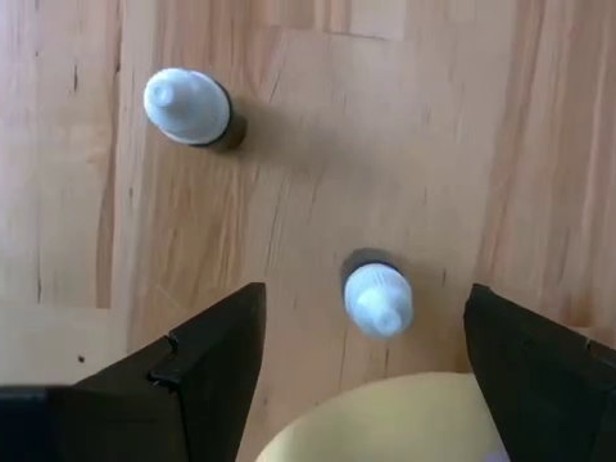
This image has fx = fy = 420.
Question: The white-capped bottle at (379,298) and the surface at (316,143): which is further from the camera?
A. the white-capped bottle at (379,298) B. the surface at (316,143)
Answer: B.

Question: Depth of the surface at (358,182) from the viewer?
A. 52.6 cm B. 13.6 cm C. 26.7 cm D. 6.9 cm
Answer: B.

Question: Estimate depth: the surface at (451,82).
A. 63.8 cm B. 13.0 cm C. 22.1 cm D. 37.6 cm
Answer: B.

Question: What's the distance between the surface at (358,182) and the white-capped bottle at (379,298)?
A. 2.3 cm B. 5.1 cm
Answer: B.

